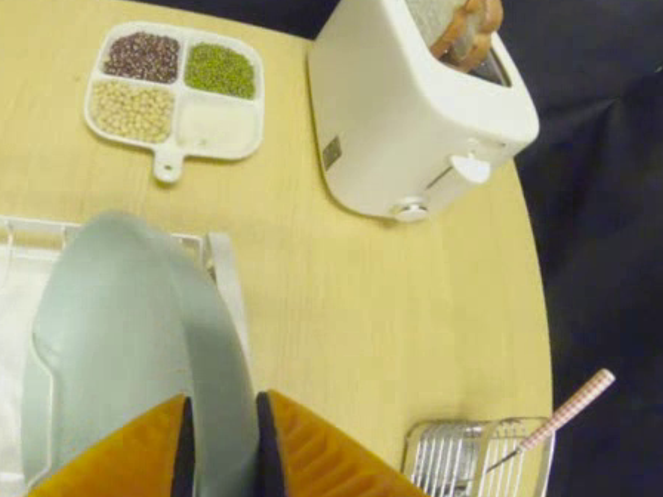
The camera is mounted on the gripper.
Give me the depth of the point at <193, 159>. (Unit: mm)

Depth: 404 millimeters.

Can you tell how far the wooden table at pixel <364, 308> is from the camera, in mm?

Maybe 438 millimeters.

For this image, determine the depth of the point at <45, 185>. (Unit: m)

It's 0.331 meters away.

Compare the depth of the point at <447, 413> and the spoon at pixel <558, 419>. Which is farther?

The more distant is the point at <447, 413>.

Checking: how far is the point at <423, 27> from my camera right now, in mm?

Maybe 360 millimeters.

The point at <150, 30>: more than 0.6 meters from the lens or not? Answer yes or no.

no

